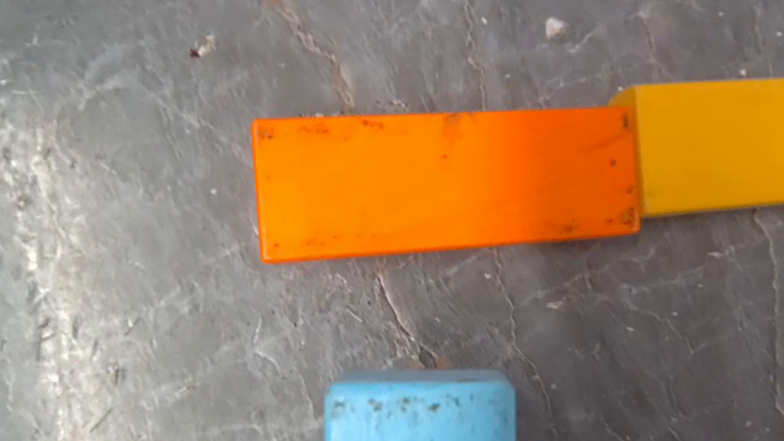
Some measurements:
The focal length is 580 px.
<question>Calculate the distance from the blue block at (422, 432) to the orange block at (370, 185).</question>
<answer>My estimate is 6.2 cm.</answer>
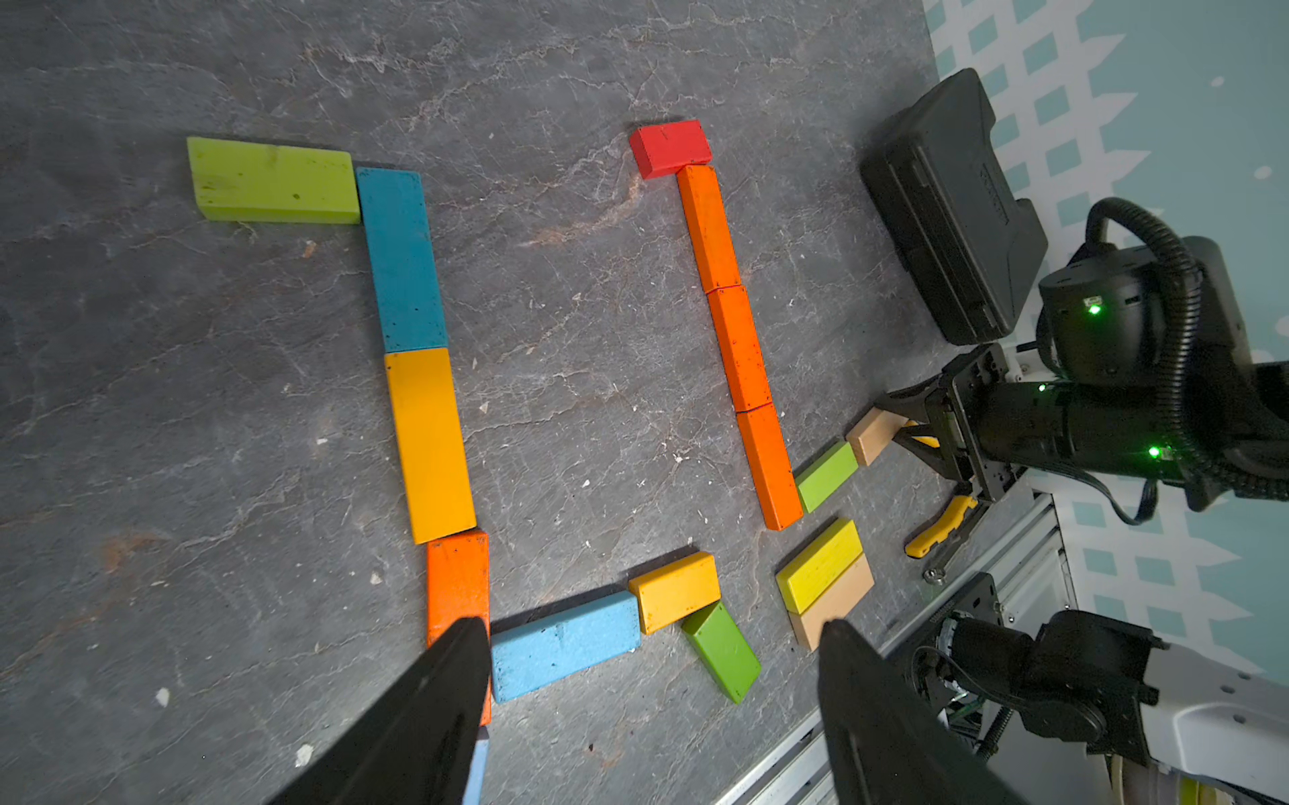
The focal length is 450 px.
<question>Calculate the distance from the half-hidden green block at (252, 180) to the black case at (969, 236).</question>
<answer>My estimate is 55.8 cm.</answer>
